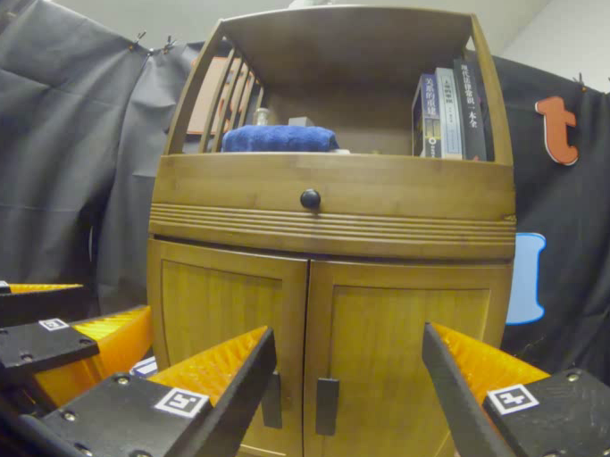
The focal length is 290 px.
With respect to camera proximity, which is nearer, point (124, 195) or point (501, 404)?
point (501, 404)

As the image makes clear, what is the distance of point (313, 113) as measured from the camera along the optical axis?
0.79 m

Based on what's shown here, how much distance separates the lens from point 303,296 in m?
0.34

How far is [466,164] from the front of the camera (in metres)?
0.32

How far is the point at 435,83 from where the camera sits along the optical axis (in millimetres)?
483

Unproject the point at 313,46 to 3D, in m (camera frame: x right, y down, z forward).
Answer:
(0.002, -0.536, 0.612)

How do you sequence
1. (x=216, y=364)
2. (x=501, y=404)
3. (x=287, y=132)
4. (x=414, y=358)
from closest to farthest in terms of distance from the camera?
(x=501, y=404) < (x=216, y=364) < (x=414, y=358) < (x=287, y=132)

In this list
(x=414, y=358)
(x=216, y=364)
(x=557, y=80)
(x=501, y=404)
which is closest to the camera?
(x=501, y=404)

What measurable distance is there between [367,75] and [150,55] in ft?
3.15

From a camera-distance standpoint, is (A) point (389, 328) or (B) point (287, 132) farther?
(B) point (287, 132)

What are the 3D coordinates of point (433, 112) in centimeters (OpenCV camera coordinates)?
(24.1, -25.3, 46.7)

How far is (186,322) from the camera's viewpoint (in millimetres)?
378

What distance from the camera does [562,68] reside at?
2.382 feet

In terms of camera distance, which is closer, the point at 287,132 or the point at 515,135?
the point at 287,132

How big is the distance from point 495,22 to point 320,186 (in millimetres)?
1909

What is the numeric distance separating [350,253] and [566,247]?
79.7 cm

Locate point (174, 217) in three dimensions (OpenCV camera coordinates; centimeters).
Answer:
(-19.5, -1.6, 39.6)

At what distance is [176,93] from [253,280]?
41.30 inches

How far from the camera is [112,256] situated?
757mm

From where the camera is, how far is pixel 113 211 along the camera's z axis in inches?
30.70

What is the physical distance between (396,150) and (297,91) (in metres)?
0.39

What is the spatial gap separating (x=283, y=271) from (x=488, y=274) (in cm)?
25.3

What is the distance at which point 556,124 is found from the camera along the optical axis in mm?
614
